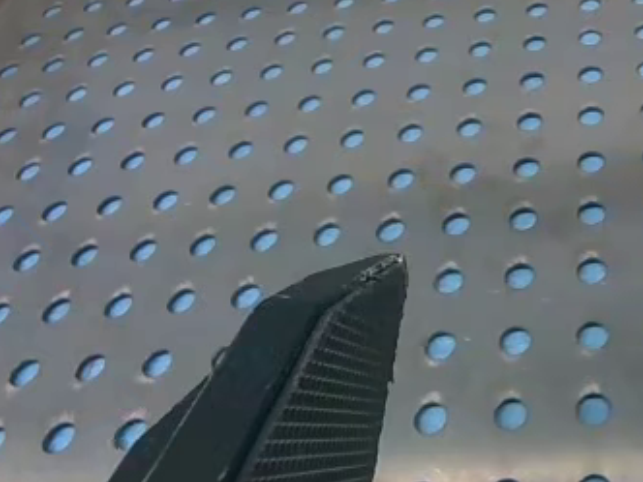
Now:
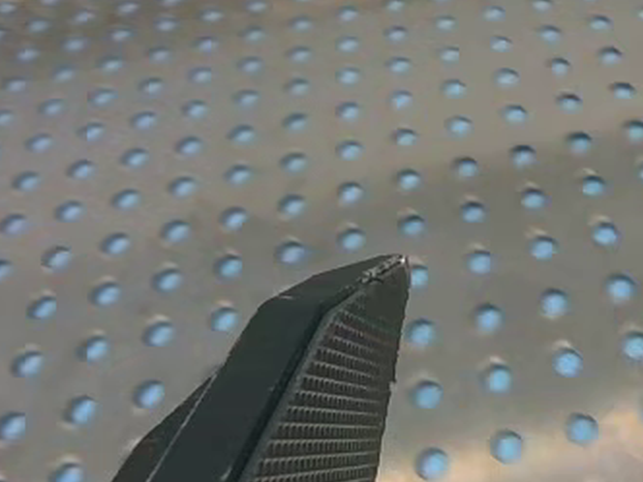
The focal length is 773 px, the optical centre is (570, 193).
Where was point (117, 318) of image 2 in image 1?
hidden
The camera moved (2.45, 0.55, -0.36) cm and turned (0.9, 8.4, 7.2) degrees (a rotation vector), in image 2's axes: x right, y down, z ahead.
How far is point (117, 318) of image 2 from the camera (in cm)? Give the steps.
Match in image 1: hidden, so can't triangulate
Depth by eye ~ 21.2 cm
